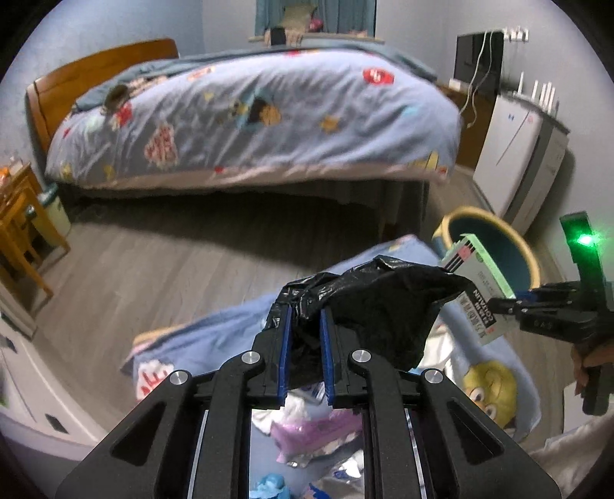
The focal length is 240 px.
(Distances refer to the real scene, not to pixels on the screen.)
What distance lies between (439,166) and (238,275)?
57.0cm

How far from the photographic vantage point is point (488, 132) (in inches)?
32.08

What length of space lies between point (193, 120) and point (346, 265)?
22.97 inches

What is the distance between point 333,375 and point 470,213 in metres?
0.539

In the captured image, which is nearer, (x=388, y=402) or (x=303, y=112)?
(x=388, y=402)

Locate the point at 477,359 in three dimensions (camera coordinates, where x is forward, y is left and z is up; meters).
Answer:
(0.249, -0.246, -0.153)

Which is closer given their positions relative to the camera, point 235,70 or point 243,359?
point 243,359

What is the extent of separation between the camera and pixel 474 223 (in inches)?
17.89

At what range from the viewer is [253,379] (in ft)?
0.224

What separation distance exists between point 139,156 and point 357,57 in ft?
2.480

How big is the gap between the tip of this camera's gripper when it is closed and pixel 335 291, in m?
0.024

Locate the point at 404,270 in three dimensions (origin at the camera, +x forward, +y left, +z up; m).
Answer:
(0.128, -0.056, -0.010)

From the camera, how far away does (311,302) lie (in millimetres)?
117

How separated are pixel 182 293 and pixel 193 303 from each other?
0.187ft

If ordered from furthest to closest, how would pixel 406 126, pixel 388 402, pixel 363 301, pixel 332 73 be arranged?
pixel 332 73 > pixel 406 126 > pixel 363 301 > pixel 388 402

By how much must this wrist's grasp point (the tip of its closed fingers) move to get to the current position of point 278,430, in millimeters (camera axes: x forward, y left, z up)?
(57, 29, -143)

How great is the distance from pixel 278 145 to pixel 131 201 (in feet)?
2.932

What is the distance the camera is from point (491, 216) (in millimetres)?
432

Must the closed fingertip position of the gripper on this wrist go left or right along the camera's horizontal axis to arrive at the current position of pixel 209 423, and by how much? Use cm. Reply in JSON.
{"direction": "left", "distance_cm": 2.5}

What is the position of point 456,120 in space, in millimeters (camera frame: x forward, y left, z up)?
(375, -324, 288)

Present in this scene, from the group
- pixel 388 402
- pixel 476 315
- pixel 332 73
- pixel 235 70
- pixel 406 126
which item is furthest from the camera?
pixel 235 70

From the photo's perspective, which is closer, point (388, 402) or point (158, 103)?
point (388, 402)

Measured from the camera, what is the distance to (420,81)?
424 mm

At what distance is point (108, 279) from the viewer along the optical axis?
61.5cm

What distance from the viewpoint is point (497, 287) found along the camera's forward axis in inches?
7.94

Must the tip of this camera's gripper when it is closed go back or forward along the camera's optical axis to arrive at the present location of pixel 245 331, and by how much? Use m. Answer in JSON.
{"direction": "forward", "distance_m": 0.155}

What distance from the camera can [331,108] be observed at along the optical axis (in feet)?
1.513
